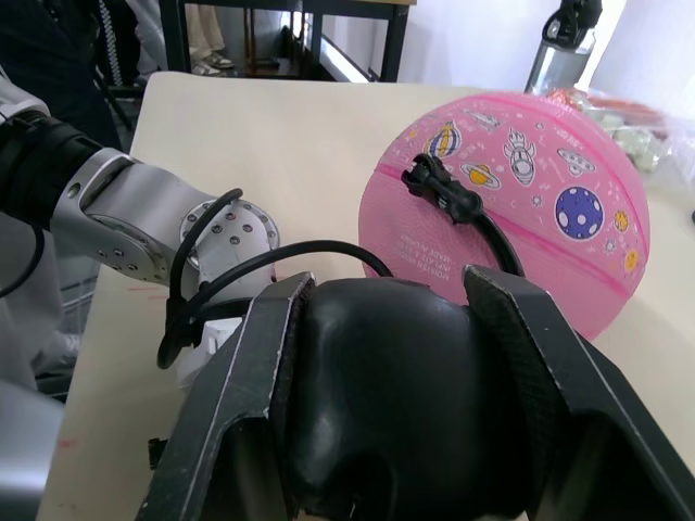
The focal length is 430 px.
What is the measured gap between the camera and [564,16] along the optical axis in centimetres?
67.2

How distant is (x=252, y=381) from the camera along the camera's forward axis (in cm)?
6.2

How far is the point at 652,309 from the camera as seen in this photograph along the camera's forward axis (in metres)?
0.357

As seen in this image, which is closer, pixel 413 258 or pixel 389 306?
pixel 389 306

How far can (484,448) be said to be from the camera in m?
0.064

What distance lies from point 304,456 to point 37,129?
9.81 inches

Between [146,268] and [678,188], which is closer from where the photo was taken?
[146,268]

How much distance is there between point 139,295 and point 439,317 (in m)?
0.286

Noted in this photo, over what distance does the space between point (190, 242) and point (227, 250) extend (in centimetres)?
1.9

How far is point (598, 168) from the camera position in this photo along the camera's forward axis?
0.676 ft

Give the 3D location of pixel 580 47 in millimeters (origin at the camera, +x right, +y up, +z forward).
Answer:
(380, 345, 679)

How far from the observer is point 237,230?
0.779 ft

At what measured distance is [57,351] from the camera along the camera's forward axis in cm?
95.8

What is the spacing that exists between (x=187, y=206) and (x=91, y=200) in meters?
0.049

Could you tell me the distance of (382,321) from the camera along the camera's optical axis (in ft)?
0.246

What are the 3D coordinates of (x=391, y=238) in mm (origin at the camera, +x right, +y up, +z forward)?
(24, 11, 235)

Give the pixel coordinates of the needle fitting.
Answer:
(440, 189)

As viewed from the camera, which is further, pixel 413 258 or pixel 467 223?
pixel 413 258
